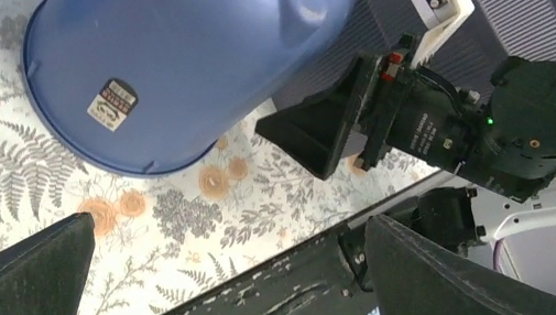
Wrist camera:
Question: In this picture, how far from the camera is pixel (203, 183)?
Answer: approximately 54.5cm

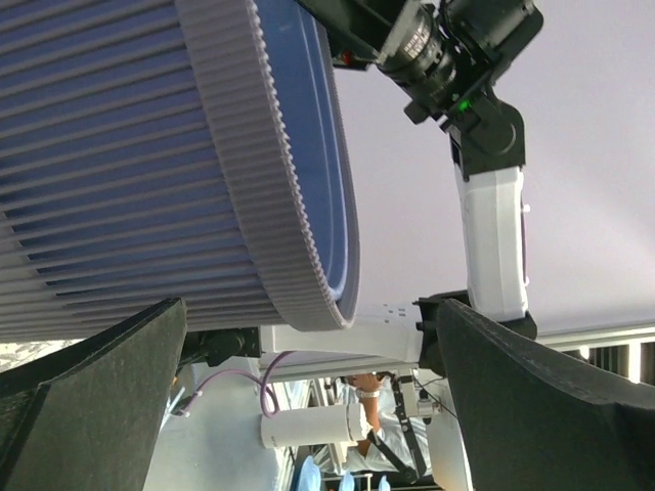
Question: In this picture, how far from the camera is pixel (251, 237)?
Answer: approximately 13.2cm

